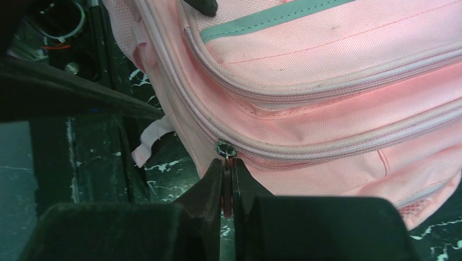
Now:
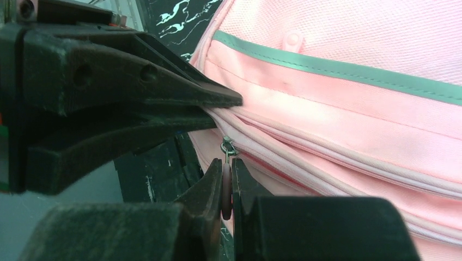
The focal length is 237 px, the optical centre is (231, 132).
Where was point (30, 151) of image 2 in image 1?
moved
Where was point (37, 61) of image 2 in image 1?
moved
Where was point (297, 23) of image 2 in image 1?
out of view
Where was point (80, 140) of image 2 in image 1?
moved
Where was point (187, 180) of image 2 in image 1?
[118, 127]
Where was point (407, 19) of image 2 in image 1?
out of view
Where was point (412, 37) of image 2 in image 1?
out of view
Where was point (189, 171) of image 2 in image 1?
[122, 117]
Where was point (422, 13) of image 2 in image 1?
out of view
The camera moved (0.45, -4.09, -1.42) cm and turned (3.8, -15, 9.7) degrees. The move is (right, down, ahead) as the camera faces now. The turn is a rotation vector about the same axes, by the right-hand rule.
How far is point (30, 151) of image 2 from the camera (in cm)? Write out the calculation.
Same point in image 1: it moved, so can't triangulate
Estimated depth: about 8.1 cm
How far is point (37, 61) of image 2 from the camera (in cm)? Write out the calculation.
Same point in image 1: it moved, so can't triangulate
Estimated depth: about 6.8 cm
